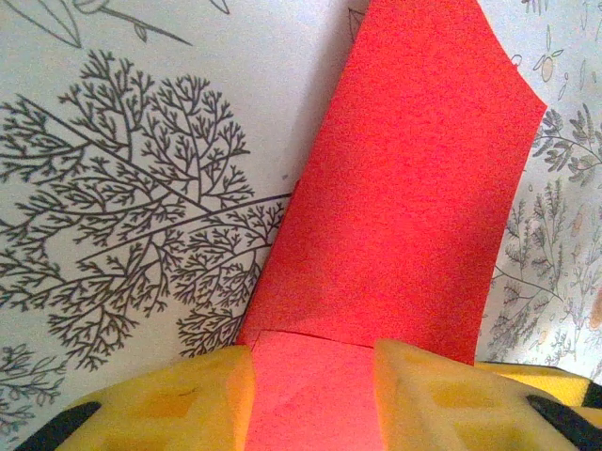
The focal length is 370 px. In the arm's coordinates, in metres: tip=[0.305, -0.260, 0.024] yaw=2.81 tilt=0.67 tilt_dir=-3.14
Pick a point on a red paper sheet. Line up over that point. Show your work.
Red paper sheet: pixel (386, 248)
Going straight down, the gripper lands at: (293, 346)
Gap right in the image ≈ 0.033 m
Gap up in the image ≈ 0.022 m
Image right, in the arm's axes = (cos(yaw), sin(yaw)) = (cos(2.81), sin(2.81)) = (-0.946, 0.326)
Image up, in the arm's axes = (-sin(yaw), cos(yaw)) = (-0.326, -0.946)
Move = gap right * image right + gap up * image up = 0.033 * (-0.946, 0.326) + 0.022 * (-0.326, -0.946) = (-0.038, -0.010) m
Target = tip + move = (0.305, -0.260) + (-0.038, -0.010) = (0.267, -0.270) m
Length of the move = sqrt((-0.038)^2 + (-0.010)^2) = 0.039 m
Already lined up (within 0.02 m)? 0.039 >= 0.02, so no
